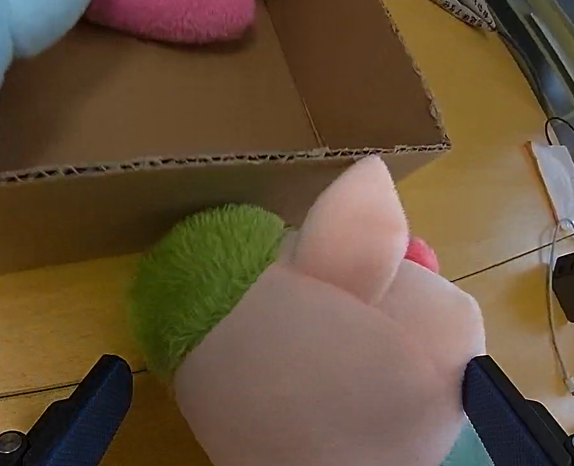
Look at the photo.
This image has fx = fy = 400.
How far does the cardboard box at pixel (173, 173) lie from the point of view of this shot, in centimeters? No need to be exact. Don't use digits. nine centimetres
which is nearer, the point at (464, 445) or the point at (465, 138) the point at (464, 445)
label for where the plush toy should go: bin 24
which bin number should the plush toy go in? the plush toy should go in bin 24.
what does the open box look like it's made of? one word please cardboard
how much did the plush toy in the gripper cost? i can't tell the price of the toy from a photo.
What's the camera depth reading for the point at (35, 385), in centimeters? No need to be exact. Don't use digits. eleven centimetres
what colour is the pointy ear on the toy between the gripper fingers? the ear is light pink.
How far is the spot at pixel (334, 378) from me, looking through this camera, in centimeters? No need to be exact. Don't use digits. nine centimetres
